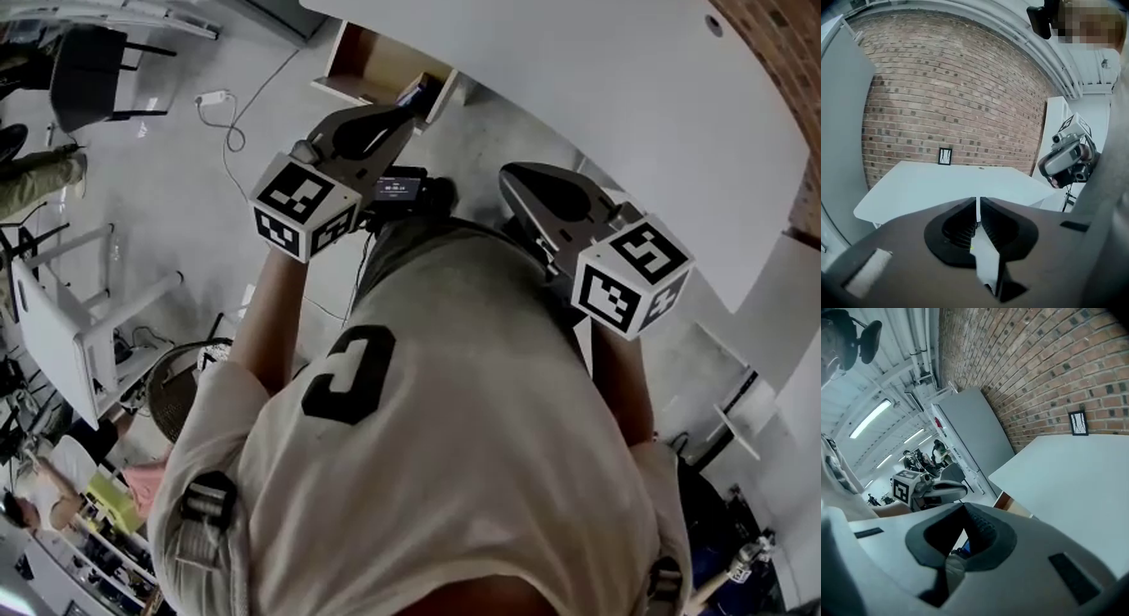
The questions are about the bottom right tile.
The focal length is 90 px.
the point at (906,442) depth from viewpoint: 3.468 m.
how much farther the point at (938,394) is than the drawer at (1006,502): 0.587 m.
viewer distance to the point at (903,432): 3.210 m.
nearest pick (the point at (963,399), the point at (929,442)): The point at (963,399).
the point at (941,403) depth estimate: 0.767 m.
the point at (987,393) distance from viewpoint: 0.907 m.
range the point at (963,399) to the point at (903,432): 3.943 m.
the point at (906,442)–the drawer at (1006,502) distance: 4.556 m.
